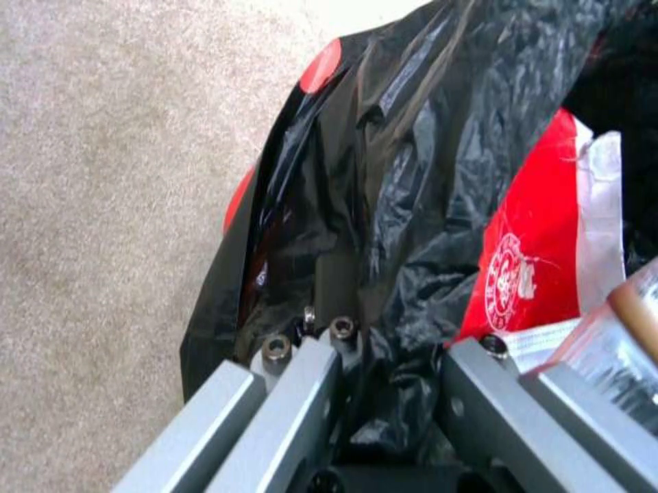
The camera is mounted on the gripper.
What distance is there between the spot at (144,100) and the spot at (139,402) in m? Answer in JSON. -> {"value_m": 0.248}
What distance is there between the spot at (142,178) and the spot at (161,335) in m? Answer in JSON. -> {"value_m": 0.127}
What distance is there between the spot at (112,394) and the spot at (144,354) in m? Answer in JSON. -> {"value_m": 0.037}
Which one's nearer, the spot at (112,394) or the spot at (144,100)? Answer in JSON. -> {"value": "spot at (112,394)"}
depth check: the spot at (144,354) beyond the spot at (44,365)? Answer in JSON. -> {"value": true}
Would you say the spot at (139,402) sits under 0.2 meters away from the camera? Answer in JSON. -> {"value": false}
